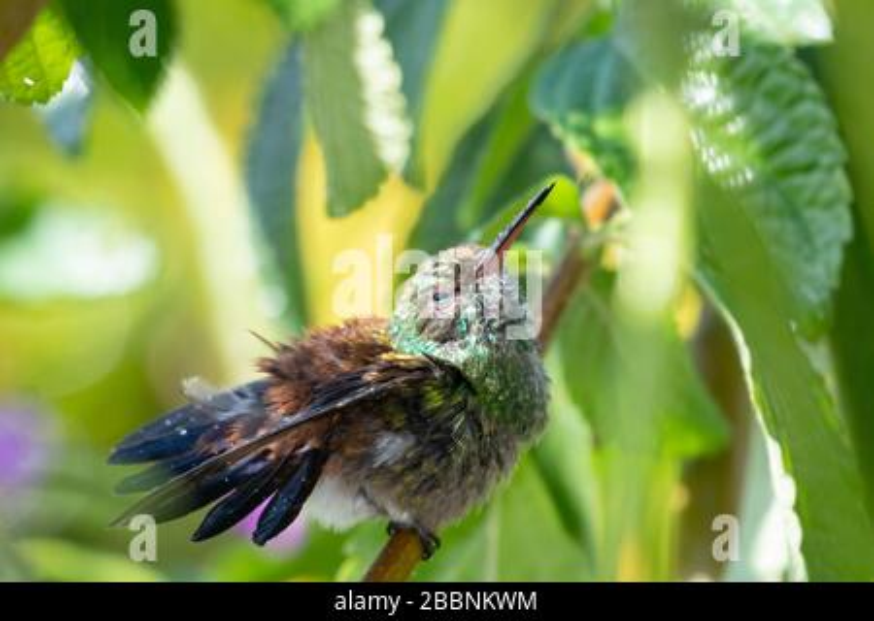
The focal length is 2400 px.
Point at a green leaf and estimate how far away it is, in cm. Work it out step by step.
Position in the image: (280, 179)
Opposite edges: (284, 51), (296, 330)
Size in pixels = sqrt((296 - 284)**2 + (330 - 51)**2) = 279 px
True size ~ 4.6 cm
Distance = focal length * true size / size in pixels = 2400 * 4.6 / 279 = 39.6 cm
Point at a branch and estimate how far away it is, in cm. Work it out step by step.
Position in the image: (554, 307)
Opposite edges: (383, 579), (616, 191)
Size in pixels = sqrt((616 - 383)**2 + (579 - 191)**2) = 453 px
True size ~ 6.7 cm
Distance = focal length * true size / size in pixels = 2400 * 6.7 / 453 = 35.5 cm
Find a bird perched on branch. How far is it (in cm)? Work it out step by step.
Position in the image: (362, 412)
Opposite edges: (117, 521), (533, 338)
Size in pixels = sqrt((533 - 117)**2 + (521 - 338)**2) = 454 px
True size ~ 6.2 cm
Distance = focal length * true size / size in pixels = 2400 * 6.2 / 454 = 32.8 cm
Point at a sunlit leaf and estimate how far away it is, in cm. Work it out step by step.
Position in the image: (777, 163)
Opposite edges: (735, 59), (820, 330)
Size in pixels = sqrt((820 - 735)**2 + (330 - 59)**2) = 284 px
True size ~ 3.9 cm
Distance = focal length * true size / size in pixels = 2400 * 3.9 / 284 = 33.0 cm
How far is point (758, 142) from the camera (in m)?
0.324
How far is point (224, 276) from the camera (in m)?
0.513
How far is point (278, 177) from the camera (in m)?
0.391
